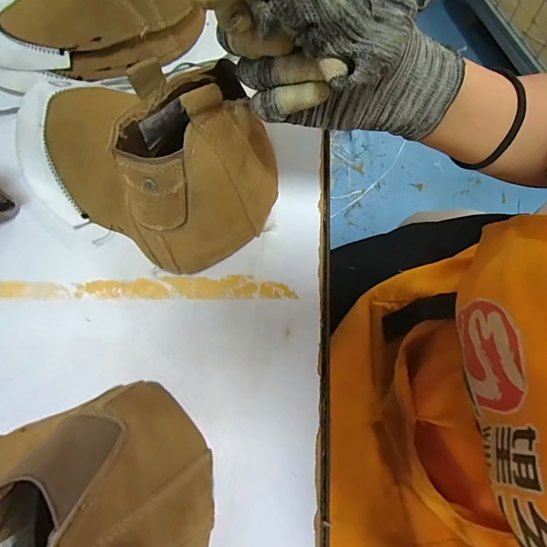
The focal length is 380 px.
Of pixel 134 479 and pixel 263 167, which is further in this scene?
pixel 263 167

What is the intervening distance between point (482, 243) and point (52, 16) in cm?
47.7

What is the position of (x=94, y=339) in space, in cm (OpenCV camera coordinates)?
(-14.3, 4.9, 35.6)

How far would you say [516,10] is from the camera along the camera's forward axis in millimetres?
1008

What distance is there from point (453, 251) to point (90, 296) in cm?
40.3

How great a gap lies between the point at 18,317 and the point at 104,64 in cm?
26.4

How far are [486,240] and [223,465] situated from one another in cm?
27.2

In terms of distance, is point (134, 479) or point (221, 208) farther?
point (221, 208)

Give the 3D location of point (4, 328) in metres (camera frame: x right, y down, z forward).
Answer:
(-0.220, 0.040, 0.372)

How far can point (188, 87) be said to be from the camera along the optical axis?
0.786 feet

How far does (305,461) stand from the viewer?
302 millimetres

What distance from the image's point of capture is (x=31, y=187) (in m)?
0.392

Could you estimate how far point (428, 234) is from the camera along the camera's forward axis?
0.531m

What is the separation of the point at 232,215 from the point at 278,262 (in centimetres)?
6.3

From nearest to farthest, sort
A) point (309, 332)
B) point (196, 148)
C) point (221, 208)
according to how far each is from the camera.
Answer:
point (196, 148), point (221, 208), point (309, 332)

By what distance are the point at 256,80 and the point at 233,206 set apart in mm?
106

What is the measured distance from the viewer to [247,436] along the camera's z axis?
31.3 cm

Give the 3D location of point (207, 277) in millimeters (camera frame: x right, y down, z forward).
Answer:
(-54, 0, 350)

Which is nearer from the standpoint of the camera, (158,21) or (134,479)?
(134,479)

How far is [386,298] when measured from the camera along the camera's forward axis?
472mm

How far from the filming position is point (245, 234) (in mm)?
331

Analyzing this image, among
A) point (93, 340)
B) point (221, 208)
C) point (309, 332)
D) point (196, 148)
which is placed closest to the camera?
point (196, 148)

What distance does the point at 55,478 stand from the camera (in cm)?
21.8
